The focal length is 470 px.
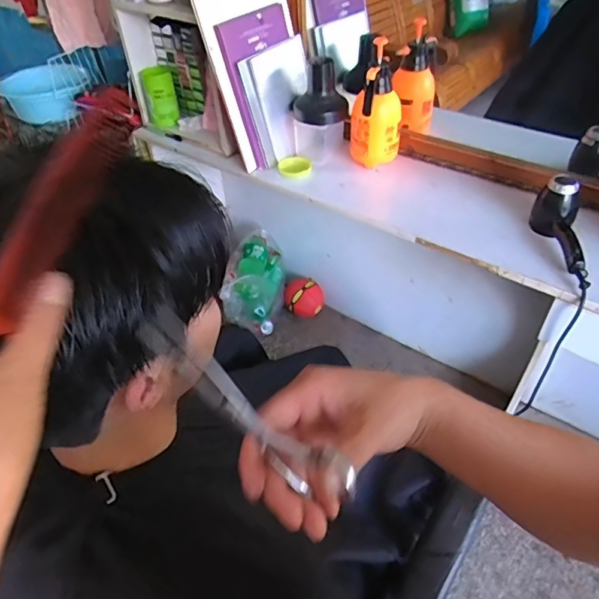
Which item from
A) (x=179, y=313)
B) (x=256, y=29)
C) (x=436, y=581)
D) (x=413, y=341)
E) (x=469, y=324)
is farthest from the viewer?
(x=413, y=341)

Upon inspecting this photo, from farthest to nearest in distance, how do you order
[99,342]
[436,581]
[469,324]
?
[469,324], [436,581], [99,342]

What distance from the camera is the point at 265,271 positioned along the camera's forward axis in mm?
1803

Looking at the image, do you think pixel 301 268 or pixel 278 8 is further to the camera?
pixel 301 268

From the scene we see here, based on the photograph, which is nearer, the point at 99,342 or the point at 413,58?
the point at 99,342

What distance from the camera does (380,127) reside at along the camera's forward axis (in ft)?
3.980

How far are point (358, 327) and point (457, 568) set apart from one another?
90.2 centimetres

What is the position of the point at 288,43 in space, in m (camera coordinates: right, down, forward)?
(-0.030, -0.700, 1.294)

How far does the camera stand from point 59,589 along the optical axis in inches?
15.38

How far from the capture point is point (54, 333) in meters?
0.222

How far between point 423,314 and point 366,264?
0.267 metres

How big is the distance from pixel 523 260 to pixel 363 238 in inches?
24.49

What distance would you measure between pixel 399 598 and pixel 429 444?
448 mm

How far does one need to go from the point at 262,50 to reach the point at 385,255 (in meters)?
0.730

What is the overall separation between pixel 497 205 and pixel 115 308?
1.113 meters

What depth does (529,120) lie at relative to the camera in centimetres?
137.7

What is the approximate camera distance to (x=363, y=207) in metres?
1.238

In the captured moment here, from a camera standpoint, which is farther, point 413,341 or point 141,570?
point 413,341

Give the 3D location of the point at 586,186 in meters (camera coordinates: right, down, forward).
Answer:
(0.655, -0.258, 1.080)

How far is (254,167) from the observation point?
4.292 feet

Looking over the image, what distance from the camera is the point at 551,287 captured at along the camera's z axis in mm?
935

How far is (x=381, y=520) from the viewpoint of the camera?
2.504 ft

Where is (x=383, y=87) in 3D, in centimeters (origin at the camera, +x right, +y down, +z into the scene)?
(20.8, -52.4, 117.1)
